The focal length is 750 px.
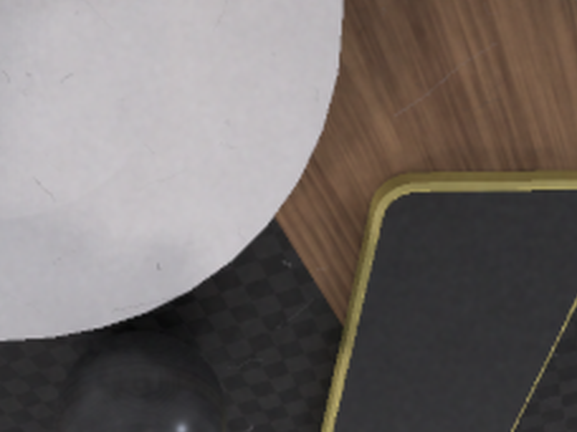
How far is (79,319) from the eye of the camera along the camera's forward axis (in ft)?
0.74

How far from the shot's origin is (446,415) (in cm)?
29.1

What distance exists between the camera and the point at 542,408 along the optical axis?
313 mm

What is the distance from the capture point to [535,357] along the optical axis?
276mm

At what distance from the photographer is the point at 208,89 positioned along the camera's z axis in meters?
0.19

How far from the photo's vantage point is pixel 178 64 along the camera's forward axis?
0.625ft

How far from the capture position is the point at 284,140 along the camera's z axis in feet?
0.65
